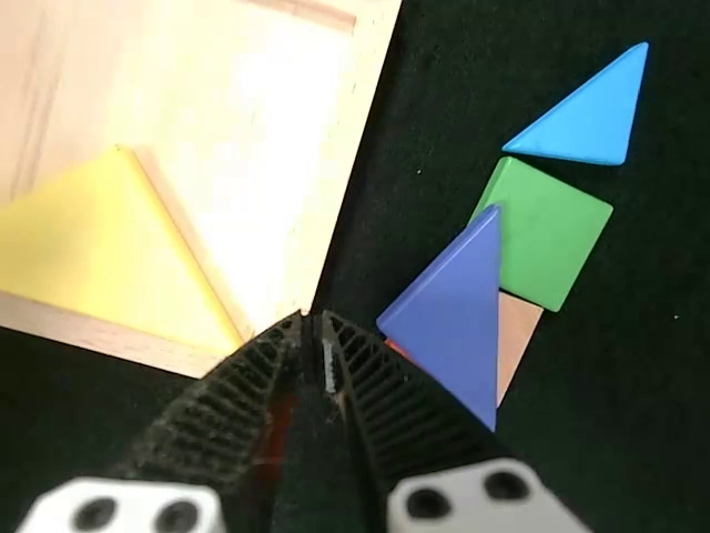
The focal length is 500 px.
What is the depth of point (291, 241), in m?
0.15
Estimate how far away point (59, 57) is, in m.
0.14
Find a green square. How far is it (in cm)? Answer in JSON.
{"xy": [545, 230], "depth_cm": 15.2}
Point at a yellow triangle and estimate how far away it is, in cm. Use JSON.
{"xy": [100, 243], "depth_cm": 15.0}
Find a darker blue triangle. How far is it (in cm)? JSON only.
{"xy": [450, 315], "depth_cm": 15.1}
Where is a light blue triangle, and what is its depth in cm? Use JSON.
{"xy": [582, 111], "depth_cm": 14.4}
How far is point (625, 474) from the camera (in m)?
0.17
